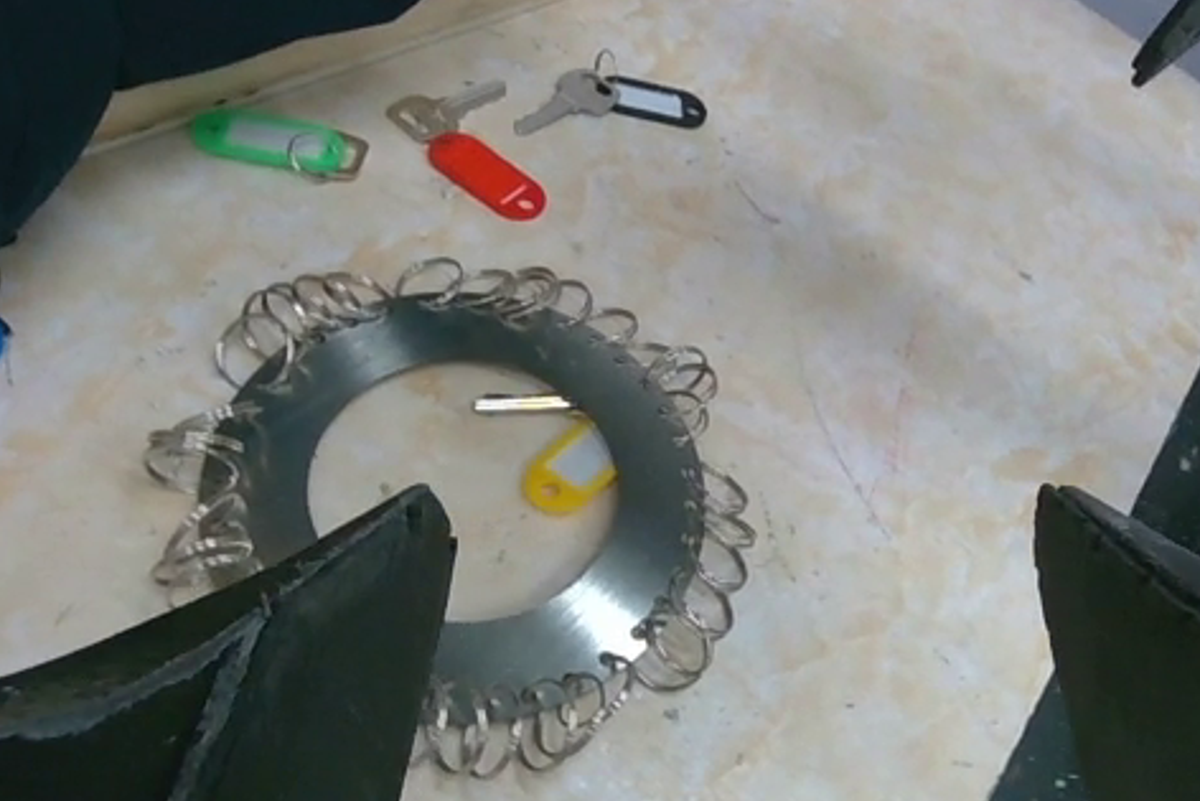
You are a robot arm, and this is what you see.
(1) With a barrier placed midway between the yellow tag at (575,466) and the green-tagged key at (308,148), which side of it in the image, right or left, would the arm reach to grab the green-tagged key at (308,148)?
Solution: Left.
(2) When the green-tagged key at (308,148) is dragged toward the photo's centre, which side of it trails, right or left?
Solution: Left.
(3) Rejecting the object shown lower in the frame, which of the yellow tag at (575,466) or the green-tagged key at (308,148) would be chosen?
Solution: The green-tagged key.
